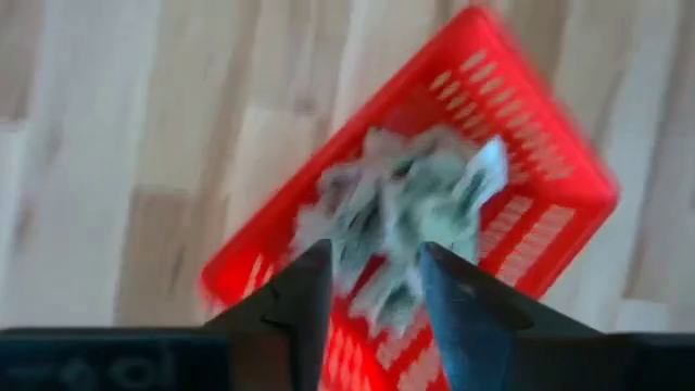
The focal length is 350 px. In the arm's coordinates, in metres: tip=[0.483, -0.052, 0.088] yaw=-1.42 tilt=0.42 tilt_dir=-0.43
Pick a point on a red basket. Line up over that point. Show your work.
Red basket: pixel (548, 163)
Where the gripper would land: (348, 242)
Offset right in the picture: about 0.103 m
Offset up in the picture: about 0.036 m
Picture right, in the arm's axes = (cos(yaw), sin(yaw)) = (cos(-1.42), sin(-1.42)) = (0.150, -0.989)
Picture up, in the arm's axes = (-sin(yaw), cos(yaw)) = (0.989, 0.150)
Move = offset right * picture right + offset up * picture up = 0.103 * (0.150, -0.989) + 0.036 * (0.989, 0.150) = (0.051, -0.096) m
Target = tip + move = (0.483, -0.052) + (0.051, -0.096) = (0.534, -0.148) m
Distance to move = sqrt(0.051^2 + (-0.096)^2) = 0.109 m
Lined up before the move (within 0.02 m)? 0.109 >= 0.02, so no
